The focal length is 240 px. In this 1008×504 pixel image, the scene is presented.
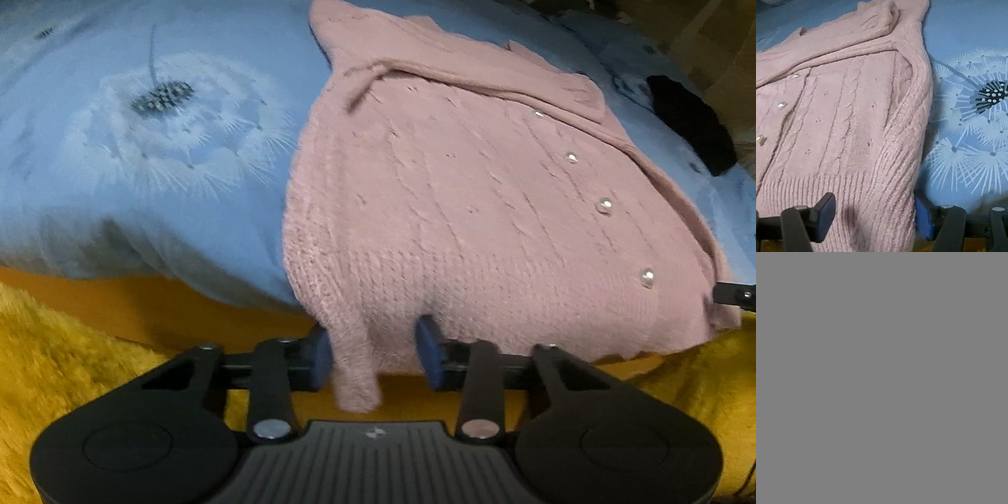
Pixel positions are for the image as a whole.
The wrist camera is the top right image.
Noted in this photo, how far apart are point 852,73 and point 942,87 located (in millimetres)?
124

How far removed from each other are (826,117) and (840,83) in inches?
2.39

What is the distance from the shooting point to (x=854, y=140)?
21.6 centimetres

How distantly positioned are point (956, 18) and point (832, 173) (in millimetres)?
292

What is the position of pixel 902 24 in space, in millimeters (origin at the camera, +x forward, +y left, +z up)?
(331, -33, 153)

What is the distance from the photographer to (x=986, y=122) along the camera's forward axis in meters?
0.166

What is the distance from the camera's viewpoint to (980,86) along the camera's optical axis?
0.218 m

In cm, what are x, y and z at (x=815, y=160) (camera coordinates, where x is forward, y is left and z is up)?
(21.4, 6.2, -3.3)

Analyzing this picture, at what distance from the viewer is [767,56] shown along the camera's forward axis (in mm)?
442

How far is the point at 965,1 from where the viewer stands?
360 mm

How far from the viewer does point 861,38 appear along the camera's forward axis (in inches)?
13.57

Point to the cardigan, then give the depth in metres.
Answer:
(830, 123), 0.246 metres

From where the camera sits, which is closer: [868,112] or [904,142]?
[904,142]

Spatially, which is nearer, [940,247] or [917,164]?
[940,247]

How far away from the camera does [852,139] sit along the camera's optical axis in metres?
0.217

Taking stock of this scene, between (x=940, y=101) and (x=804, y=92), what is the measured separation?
0.192 meters

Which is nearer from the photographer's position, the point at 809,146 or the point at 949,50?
the point at 809,146

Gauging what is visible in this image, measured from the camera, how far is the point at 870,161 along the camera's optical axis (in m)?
0.192
